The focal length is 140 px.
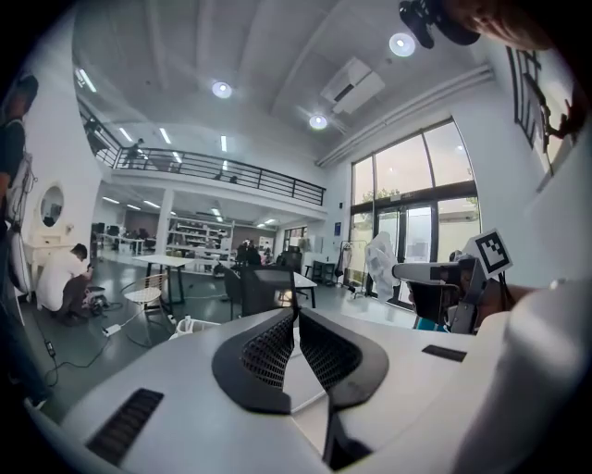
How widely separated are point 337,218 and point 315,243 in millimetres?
1170

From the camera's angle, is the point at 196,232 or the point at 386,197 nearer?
the point at 386,197

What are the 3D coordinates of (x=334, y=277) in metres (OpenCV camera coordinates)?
(1.275, 1.258, 4.230)

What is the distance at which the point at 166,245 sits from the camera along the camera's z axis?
3086mm

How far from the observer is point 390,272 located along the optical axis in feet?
0.723

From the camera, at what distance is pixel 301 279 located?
1886mm

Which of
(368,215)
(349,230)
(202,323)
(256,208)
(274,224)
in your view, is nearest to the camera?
(202,323)

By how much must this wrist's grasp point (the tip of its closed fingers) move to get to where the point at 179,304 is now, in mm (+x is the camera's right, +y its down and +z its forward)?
(-1856, 1025, 1647)

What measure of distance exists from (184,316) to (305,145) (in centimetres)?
591.6

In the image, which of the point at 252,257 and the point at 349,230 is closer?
the point at 252,257

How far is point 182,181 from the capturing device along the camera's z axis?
3.141 metres

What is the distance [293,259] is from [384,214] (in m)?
2.656

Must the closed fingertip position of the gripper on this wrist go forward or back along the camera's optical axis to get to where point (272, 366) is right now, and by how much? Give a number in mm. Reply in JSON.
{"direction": "back", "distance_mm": 40}

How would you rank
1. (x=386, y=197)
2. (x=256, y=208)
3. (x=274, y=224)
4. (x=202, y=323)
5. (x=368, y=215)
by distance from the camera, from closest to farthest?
(x=202, y=323) → (x=386, y=197) → (x=368, y=215) → (x=256, y=208) → (x=274, y=224)

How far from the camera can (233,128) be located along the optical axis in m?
3.646

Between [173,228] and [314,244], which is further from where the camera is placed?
[314,244]

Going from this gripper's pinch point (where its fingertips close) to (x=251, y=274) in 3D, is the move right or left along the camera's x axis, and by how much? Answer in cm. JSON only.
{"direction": "left", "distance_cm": 33.1}

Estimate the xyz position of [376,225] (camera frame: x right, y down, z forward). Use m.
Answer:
(2.231, -0.330, 3.427)

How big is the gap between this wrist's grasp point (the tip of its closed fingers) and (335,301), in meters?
3.314

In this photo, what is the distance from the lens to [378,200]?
3.369 meters

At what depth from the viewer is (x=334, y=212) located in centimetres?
456.3

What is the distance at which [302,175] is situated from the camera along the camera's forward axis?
4825mm

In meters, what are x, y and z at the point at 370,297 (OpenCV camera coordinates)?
(2.038, 1.605, 3.285)

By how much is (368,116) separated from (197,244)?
674.0 cm

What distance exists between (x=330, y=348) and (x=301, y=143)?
5789 mm

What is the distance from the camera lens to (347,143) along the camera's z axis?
3.736 metres

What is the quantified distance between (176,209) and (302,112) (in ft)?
18.857
